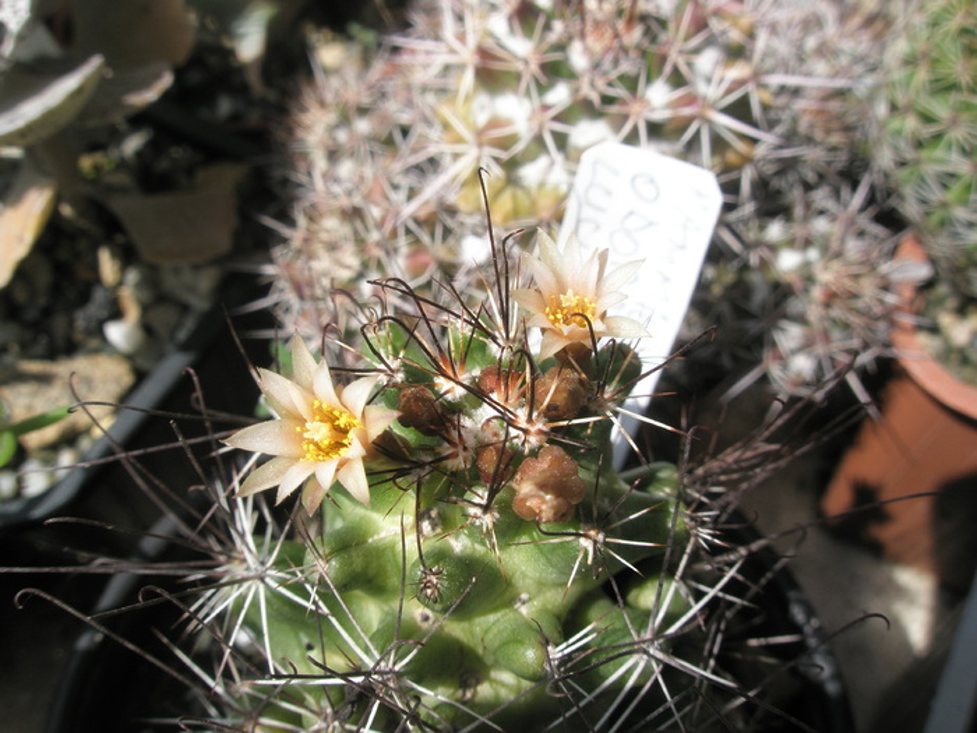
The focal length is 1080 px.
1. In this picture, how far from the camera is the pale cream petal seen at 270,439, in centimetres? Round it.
approx. 13 cm
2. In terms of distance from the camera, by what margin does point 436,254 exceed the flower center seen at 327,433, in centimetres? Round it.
approx. 8 cm
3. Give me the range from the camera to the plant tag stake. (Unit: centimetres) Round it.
approx. 17 cm
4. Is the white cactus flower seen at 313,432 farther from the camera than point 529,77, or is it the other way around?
point 529,77
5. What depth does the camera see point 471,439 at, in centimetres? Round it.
approx. 14 cm
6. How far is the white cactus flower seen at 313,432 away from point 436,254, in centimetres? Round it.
approx. 8 cm
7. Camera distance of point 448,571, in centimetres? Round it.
approx. 13 cm
